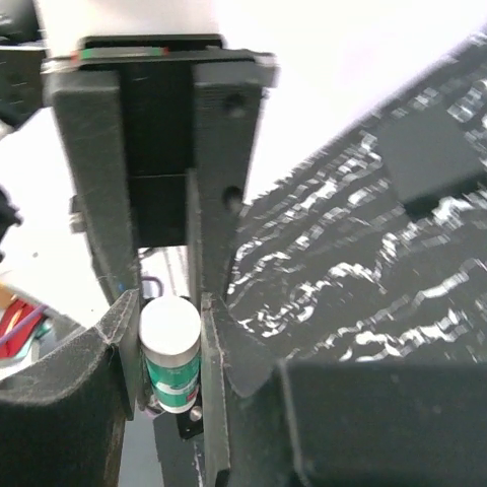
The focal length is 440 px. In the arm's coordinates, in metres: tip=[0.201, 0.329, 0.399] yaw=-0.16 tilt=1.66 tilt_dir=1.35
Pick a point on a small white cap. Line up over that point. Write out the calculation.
Small white cap: pixel (169, 322)
Going straight down, the gripper lands: below the picture
Offset right in the picture ≈ 0.017 m
Offset up in the picture ≈ -0.029 m (measured in the arm's xy plane; from this camera angle, the point appears above the landing spot)
Picture right, in the arm's axes = (cos(yaw), sin(yaw)) = (cos(-0.16), sin(-0.16)) = (0.987, -0.159)
Picture up, in the arm's axes = (-sin(yaw), cos(yaw)) = (0.159, 0.987)
Move = offset right × picture right + offset up × picture up = 0.017 × (0.987, -0.159) + (-0.029) × (0.159, 0.987) = (0.012, -0.031) m
Target = tip + move = (0.201, 0.329) + (0.012, -0.031) = (0.213, 0.298) m
Distance to move = √(0.012² + (-0.031)²) = 0.033 m
Lined up already (within 0.02 m)? 0.033 ≥ 0.02, so no
